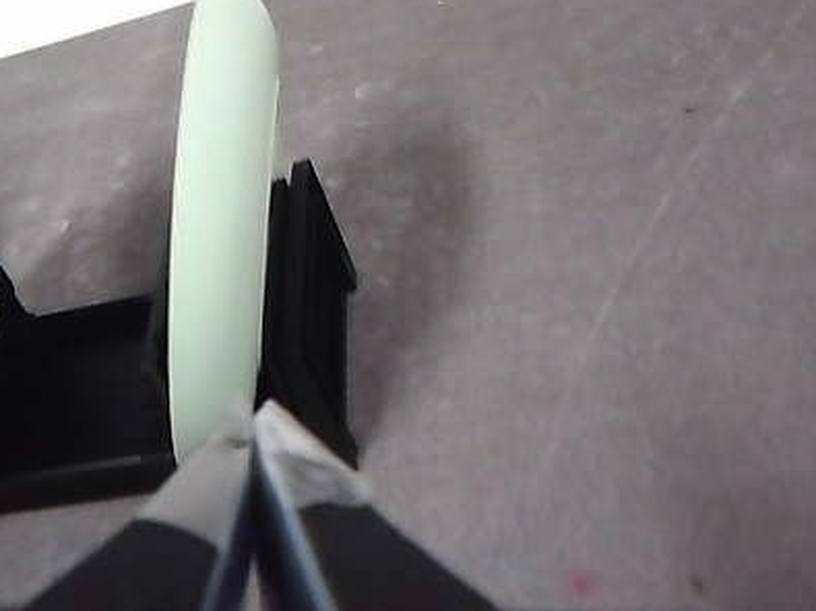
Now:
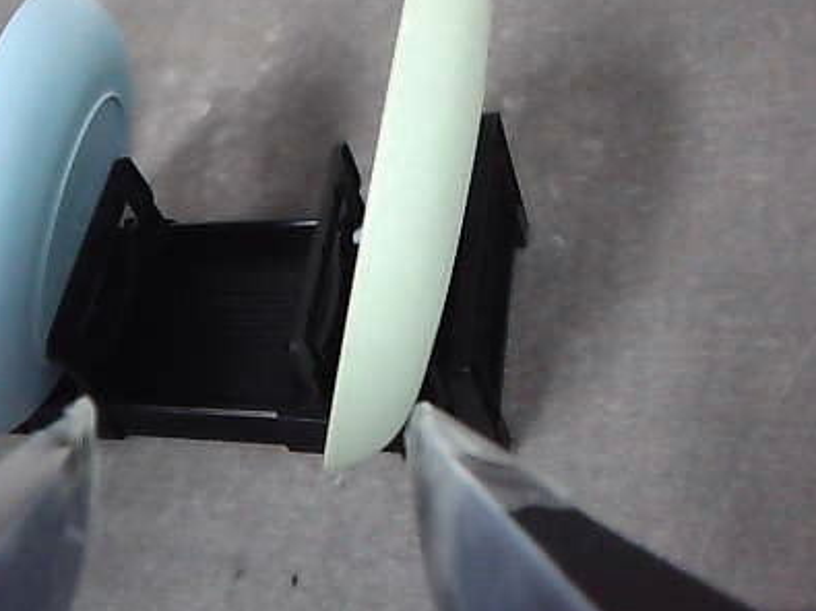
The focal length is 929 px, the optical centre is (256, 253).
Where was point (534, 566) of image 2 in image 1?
on the gripper
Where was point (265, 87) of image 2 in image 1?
[118, 202]
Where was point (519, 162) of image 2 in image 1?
[343, 224]
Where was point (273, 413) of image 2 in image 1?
[137, 458]
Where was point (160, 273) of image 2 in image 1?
[24, 363]
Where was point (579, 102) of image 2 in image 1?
[389, 174]
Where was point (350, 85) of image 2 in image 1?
hidden
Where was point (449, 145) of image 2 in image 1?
[243, 128]
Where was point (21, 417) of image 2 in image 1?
out of view
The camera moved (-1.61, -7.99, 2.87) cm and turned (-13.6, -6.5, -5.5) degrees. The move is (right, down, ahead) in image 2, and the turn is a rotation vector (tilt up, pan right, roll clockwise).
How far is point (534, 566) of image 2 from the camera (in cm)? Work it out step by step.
Match in image 1: it moves with the camera, so can't triangulate
Depth ≈ 9.4 cm
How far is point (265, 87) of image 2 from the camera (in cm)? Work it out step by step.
Match in image 1: (118, 202)
Lens distortion: small
Corrected for the turn = (118, 202) rotated by (13.6, 6.5, 5.5) degrees = (238, -33)
Disparity in y = -33 − 87 = -120 px
Pixels from centre = -33 − 253 = -286 px
Depth = (focal length × move down − pixels from centre × move ahead) ÷ disparity = (929 × (-7.99) − (-286) × 2.87) ÷ (-120) = (-7422.71 − (-820.82)) ÷ (-120) = -6601.89 ÷ (-120) = 55.0 cm
